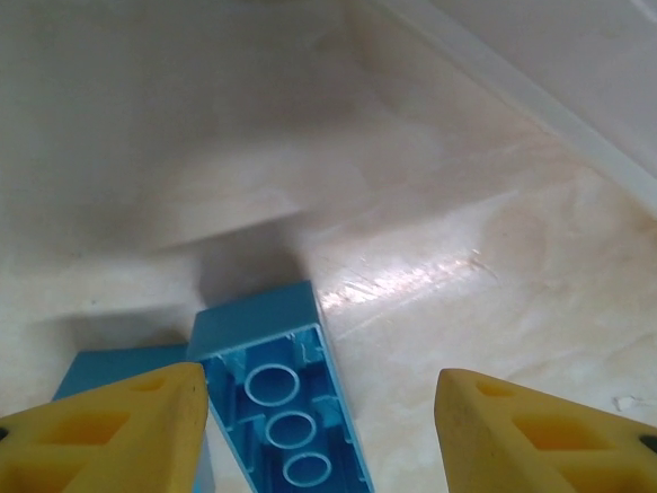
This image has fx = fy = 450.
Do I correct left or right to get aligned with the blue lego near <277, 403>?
left
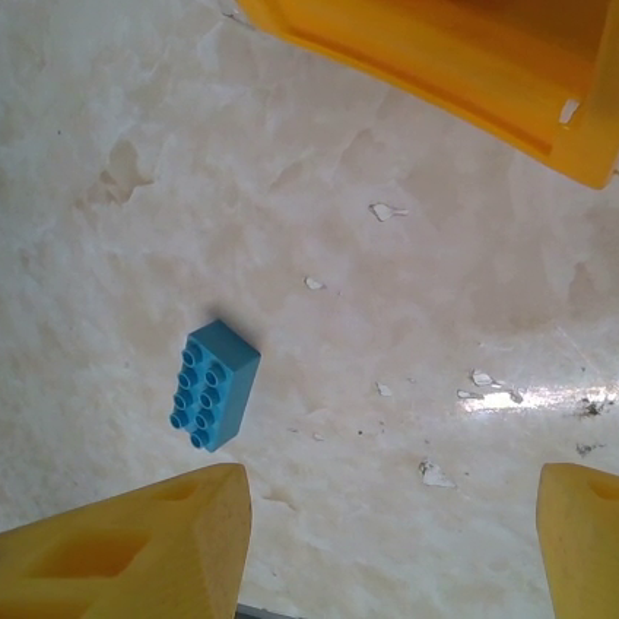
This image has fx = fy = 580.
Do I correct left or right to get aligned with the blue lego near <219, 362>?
left
